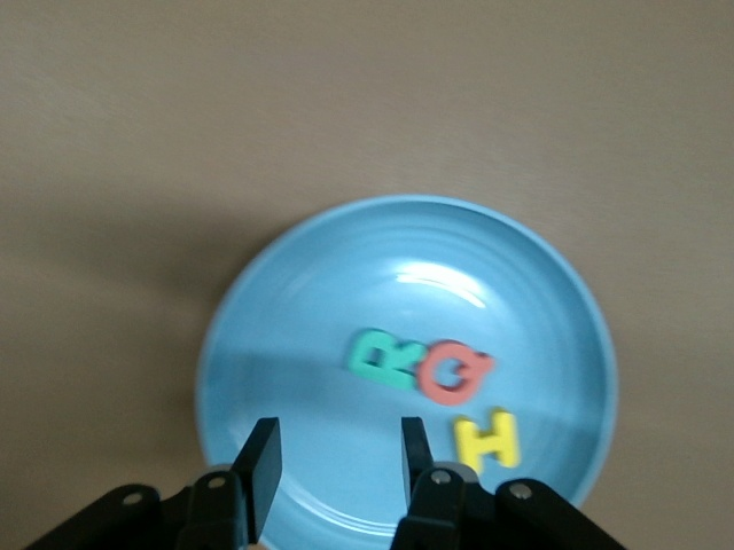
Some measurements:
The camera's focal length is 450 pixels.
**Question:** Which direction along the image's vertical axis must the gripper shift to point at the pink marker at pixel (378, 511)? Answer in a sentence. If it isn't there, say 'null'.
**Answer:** null

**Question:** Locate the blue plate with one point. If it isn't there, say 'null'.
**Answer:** (299, 311)

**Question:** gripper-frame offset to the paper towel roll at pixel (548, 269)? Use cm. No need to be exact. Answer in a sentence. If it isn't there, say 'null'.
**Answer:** null

